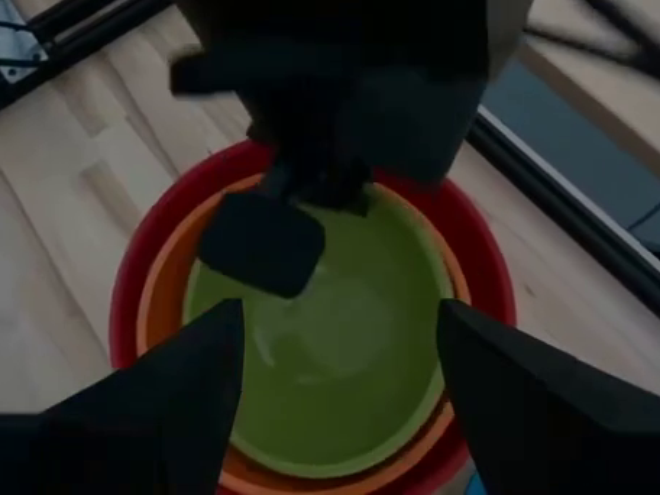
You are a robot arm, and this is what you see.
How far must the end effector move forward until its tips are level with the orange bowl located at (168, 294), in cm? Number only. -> 19.6
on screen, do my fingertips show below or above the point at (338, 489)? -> above
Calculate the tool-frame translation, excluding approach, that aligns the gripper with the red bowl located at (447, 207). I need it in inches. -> 3.9 right / 1.7 down
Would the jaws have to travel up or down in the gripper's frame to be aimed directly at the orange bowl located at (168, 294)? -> down
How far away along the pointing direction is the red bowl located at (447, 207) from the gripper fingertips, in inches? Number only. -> 9.0
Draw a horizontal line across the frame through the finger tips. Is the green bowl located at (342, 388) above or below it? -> below
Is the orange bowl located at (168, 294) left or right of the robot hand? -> left
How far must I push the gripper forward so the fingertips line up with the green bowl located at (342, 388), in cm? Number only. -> 18.1
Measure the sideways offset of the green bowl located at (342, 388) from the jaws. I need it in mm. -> 24 right
